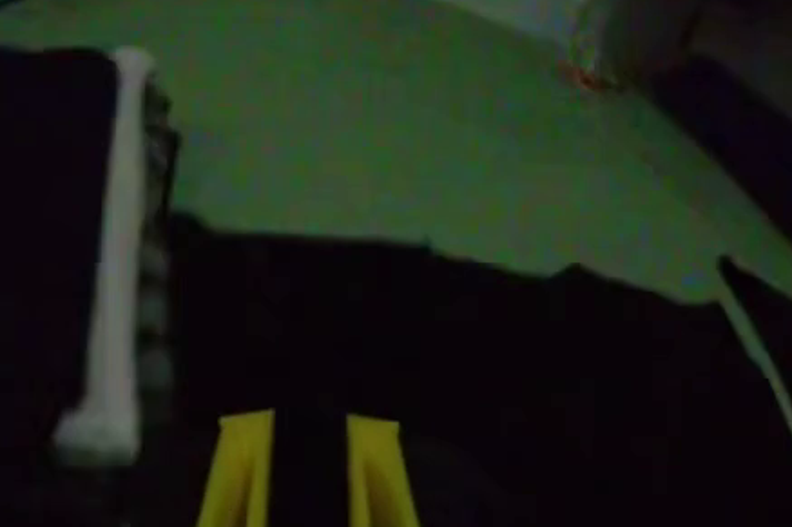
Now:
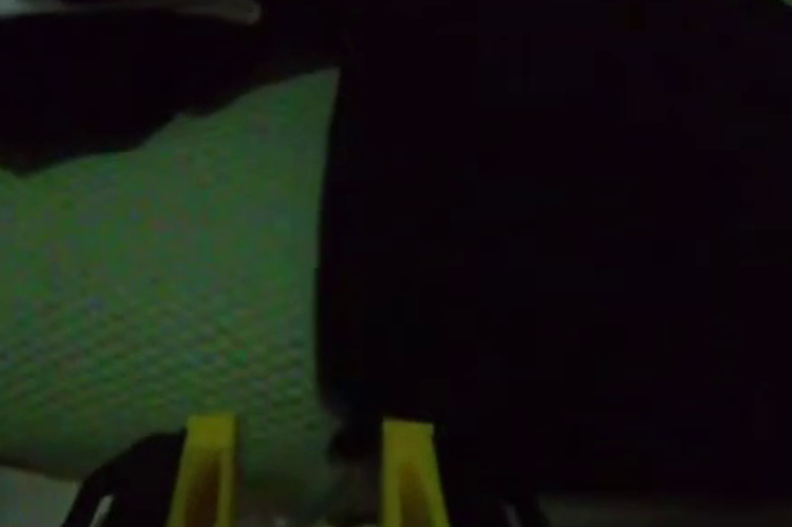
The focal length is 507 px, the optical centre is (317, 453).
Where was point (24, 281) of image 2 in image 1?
out of view
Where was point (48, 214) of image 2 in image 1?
out of view
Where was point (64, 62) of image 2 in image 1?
out of view
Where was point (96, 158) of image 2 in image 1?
out of view
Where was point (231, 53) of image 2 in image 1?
out of view
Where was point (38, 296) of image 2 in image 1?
out of view
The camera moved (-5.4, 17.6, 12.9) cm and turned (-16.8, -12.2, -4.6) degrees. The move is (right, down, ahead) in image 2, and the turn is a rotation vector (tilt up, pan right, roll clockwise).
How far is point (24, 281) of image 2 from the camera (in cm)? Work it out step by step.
Match in image 1: out of view, so can't triangulate
Estimated depth ≈ 25.5 cm
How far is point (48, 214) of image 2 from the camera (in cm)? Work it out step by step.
Match in image 1: out of view, so can't triangulate
Estimated depth ≈ 25.2 cm
